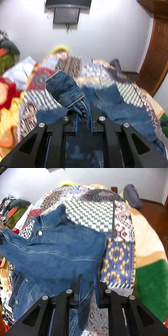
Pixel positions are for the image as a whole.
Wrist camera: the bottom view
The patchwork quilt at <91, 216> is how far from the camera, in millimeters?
Roughly 305 millimeters from the viewpoint.
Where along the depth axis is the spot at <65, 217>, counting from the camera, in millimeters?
About 278 millimeters from the camera.
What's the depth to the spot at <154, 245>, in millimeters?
Roughly 170 millimeters from the viewpoint.
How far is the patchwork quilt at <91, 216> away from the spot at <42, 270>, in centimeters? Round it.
Estimated: 27 centimeters.
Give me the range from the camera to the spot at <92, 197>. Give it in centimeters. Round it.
Its depth is about 38 centimeters.
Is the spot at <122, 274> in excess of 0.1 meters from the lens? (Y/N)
Y
